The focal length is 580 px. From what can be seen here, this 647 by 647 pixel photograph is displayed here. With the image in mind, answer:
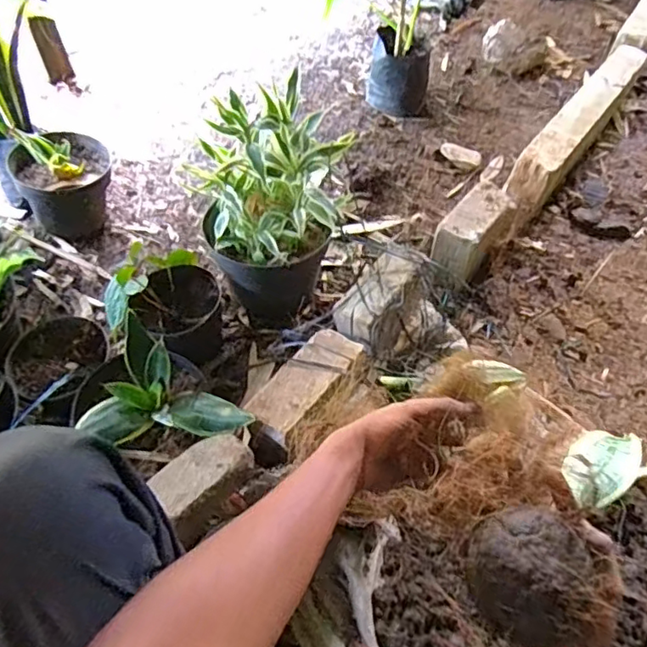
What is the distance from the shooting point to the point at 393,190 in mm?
1287

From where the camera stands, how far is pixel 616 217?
1223 mm

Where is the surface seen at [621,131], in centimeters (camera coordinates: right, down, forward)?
(75.1, -48.6, 141.5)

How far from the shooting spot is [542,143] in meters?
1.127

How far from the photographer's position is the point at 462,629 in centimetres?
67.6

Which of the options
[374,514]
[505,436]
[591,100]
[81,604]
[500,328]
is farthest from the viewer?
[591,100]

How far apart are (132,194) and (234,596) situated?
1.090m

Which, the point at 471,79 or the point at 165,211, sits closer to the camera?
the point at 165,211

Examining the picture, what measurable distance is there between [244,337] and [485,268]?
465 mm

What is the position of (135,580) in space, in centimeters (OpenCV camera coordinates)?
(-10.9, 14.9, 35.1)

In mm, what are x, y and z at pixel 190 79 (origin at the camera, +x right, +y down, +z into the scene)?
(-362, -669, 1561)

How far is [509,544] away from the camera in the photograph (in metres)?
0.439

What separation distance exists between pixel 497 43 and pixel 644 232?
2.348 feet

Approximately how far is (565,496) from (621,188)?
3.373 feet

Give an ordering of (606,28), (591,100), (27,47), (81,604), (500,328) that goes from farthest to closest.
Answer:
1. (606,28)
2. (27,47)
3. (591,100)
4. (500,328)
5. (81,604)

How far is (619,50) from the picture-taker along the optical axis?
1.378m

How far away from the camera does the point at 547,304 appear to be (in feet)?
3.526

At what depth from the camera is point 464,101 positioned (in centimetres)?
151.7

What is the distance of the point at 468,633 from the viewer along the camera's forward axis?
2.197 feet

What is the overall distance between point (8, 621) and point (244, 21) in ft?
5.699

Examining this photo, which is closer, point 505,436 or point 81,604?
point 81,604

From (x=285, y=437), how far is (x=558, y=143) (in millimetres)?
800

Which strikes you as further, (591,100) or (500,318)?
(591,100)
